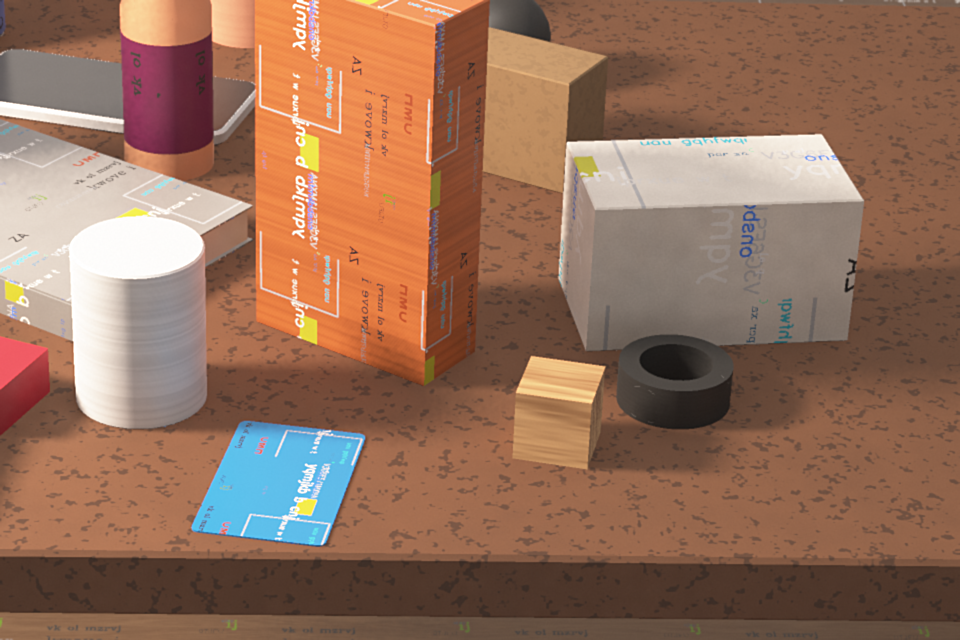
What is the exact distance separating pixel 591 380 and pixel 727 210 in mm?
114

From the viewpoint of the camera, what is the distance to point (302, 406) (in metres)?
1.10

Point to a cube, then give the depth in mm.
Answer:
[558, 412], 1059 mm

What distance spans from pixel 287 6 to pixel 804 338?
11.05 inches

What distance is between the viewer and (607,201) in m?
1.13

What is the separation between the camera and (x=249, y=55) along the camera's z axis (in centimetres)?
143.7

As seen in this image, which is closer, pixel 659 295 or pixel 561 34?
pixel 659 295

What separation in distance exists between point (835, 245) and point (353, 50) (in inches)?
9.35

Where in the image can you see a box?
[709,240]

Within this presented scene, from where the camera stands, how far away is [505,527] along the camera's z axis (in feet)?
3.37

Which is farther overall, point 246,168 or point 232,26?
point 232,26

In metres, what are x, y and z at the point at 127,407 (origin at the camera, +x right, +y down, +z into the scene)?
(-0.147, 0.036, 1.077)

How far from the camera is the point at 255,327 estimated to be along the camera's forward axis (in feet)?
3.82

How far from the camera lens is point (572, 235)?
3.858ft

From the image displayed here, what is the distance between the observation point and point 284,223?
1.13 meters

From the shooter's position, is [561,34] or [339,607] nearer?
[339,607]

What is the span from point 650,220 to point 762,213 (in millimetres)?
50

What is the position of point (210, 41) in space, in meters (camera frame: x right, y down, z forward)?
(-0.133, -0.138, 1.275)

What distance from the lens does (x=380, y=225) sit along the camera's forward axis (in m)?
1.10
